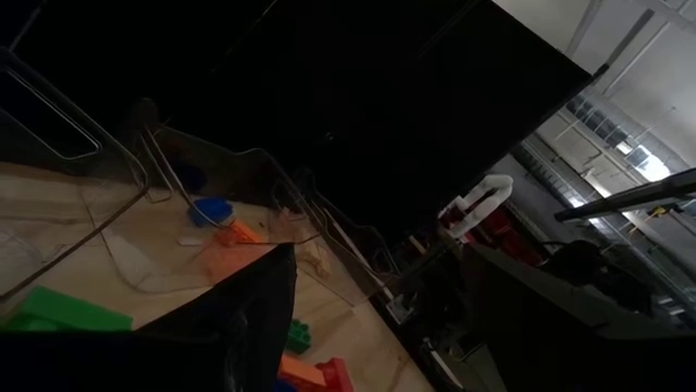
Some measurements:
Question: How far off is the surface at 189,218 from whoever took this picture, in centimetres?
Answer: 47.0cm

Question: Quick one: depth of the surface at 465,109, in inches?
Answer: 51.7in

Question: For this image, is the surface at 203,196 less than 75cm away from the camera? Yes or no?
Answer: Yes

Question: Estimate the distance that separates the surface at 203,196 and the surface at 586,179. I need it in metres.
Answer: 3.979m

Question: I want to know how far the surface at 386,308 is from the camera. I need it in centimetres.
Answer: 80.3cm

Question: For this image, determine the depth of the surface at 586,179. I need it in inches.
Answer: 138.9in

